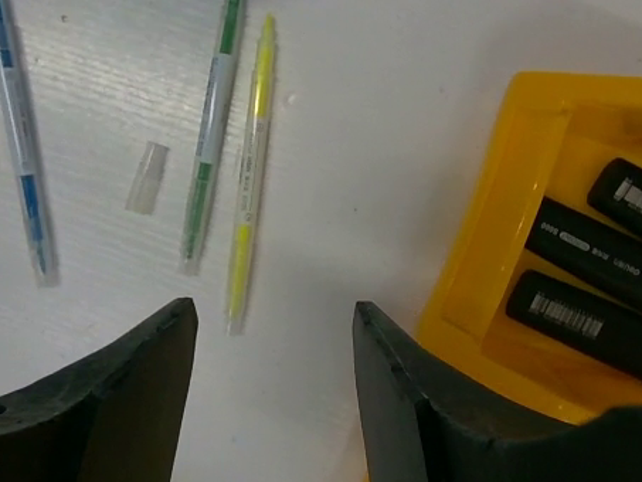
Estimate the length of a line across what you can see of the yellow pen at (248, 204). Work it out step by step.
True size ~ 14.7 cm
Endpoints: (233, 335), (271, 15)
Size in pixels = sqrt((271 - 233)**2 + (335 - 15)**2) = 322 px
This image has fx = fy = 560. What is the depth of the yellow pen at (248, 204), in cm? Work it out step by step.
Depth = focal length * true size / size in pixels = 560 * 14.7 / 322 = 25.6 cm
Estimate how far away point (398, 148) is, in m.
0.25
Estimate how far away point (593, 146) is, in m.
0.24
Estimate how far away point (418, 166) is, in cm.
25.3
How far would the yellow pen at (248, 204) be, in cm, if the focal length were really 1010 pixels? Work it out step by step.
Depth = focal length * true size / size in pixels = 1010 * 14.7 / 322 = 46.1 cm
